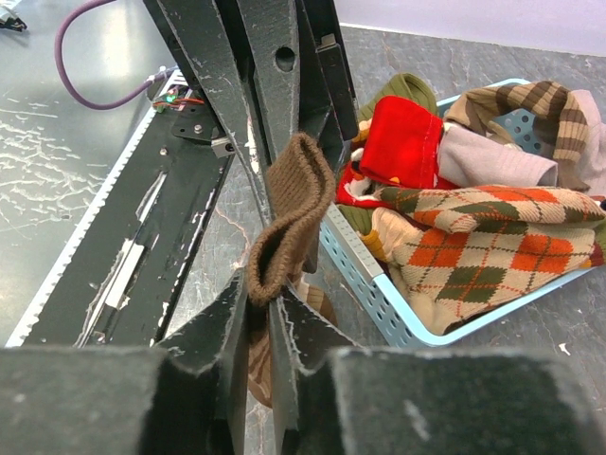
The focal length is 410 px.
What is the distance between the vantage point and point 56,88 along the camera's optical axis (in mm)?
541

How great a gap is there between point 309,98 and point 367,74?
459mm

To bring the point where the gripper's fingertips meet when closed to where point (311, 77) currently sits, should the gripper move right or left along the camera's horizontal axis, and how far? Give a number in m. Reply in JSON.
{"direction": "right", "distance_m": 0.020}

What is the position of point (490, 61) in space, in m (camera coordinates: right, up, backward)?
(0.281, 0.252, -0.647)

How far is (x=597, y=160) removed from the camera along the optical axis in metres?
0.417

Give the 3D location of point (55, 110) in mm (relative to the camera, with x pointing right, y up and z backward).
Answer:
(-331, 157, -515)

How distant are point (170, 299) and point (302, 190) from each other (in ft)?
0.940

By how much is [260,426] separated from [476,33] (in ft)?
2.334

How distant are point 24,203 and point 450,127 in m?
0.443

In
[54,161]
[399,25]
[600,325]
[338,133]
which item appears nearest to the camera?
[338,133]

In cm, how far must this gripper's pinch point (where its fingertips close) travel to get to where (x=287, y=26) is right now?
9.2

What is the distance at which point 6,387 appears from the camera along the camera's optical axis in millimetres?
30

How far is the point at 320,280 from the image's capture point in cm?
40.3

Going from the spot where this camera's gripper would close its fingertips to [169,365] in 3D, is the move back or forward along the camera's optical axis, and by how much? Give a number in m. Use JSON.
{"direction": "back", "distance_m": 0.114}

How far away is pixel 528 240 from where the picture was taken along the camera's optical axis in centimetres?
31.9

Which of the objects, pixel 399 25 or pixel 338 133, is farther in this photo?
pixel 399 25

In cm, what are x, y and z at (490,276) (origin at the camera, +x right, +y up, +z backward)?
(13.8, -3.6, -31.7)

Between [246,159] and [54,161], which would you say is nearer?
[246,159]

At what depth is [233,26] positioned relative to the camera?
0.157 meters

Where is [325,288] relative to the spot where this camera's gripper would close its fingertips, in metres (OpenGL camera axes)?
(0.037, -0.042, -0.250)

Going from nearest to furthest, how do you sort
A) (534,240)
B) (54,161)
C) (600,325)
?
(534,240), (600,325), (54,161)

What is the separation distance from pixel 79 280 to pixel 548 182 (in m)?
0.428

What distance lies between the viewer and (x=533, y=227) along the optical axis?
0.320 m

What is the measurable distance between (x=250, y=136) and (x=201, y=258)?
270 mm

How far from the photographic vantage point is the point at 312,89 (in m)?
0.186

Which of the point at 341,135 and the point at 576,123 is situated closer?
the point at 341,135

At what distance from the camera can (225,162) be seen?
48.4 centimetres
